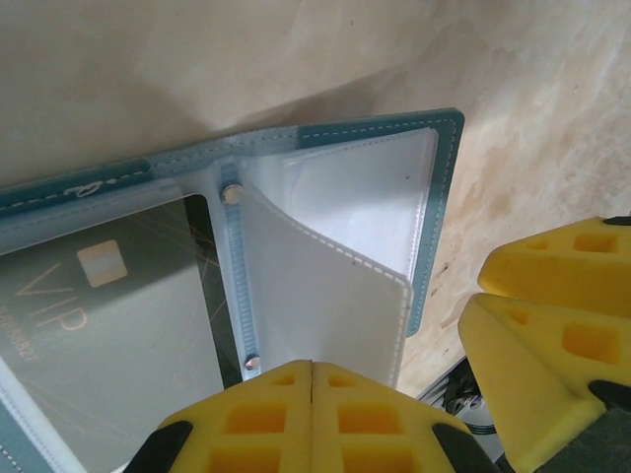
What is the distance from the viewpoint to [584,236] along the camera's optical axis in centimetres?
11.4

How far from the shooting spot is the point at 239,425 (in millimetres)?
73

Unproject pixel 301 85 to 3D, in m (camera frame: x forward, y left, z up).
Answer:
(0.111, 0.002, 0.044)

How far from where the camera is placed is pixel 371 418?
7.3 cm

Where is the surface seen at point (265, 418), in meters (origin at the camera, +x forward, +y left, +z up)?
(0.073, 0.008, -0.034)

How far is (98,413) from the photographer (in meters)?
0.114

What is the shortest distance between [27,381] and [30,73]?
0.238 feet

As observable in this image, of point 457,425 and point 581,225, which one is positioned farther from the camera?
point 581,225

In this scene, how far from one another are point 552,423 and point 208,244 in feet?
0.301

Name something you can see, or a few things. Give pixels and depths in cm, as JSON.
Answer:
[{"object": "pale translucent leaf", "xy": [315, 297], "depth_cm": 9.5}, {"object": "holder", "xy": [375, 133], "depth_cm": 13.2}, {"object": "dark card", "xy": [109, 297], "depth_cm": 9.7}]

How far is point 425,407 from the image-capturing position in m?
0.070

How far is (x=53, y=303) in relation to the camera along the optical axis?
0.089 m

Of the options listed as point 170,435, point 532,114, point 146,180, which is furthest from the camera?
point 532,114

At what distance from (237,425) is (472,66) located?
0.155 m

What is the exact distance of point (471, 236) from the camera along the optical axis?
227 millimetres

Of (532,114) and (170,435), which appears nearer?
(170,435)

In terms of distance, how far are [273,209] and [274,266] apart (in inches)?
0.67

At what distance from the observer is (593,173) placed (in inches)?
12.30
